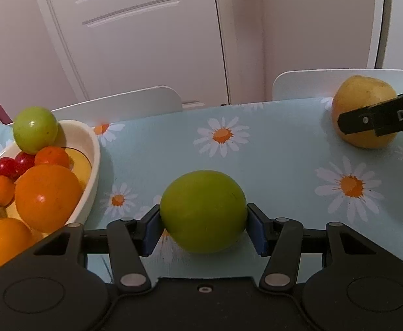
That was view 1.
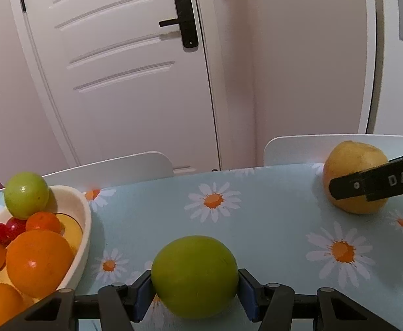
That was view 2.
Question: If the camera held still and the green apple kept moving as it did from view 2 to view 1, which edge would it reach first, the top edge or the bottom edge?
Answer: the top edge

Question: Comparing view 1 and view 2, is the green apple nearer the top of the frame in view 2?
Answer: no

